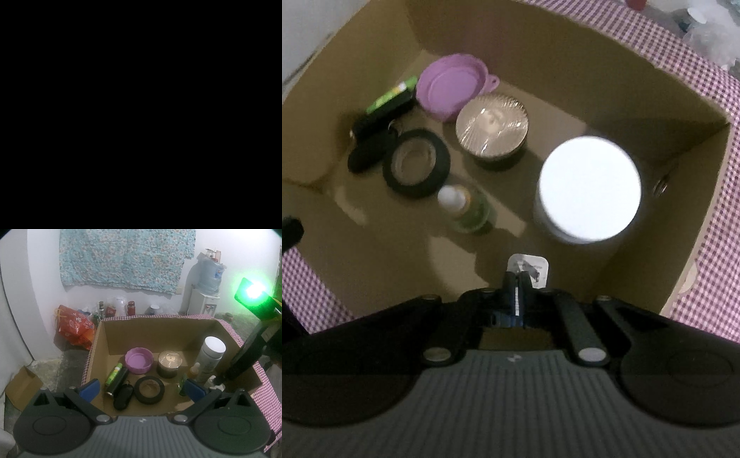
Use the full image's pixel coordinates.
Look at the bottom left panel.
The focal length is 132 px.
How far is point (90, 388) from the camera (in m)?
0.106
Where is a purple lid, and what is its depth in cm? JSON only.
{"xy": [138, 360], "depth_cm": 33.5}
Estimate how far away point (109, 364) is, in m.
0.342
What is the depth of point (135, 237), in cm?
91.1
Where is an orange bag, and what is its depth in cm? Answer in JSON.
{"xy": [75, 327], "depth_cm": 86.3}
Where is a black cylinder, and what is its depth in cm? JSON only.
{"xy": [117, 382], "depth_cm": 27.6}
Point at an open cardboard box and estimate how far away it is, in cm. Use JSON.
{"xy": [176, 335], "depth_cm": 34.9}
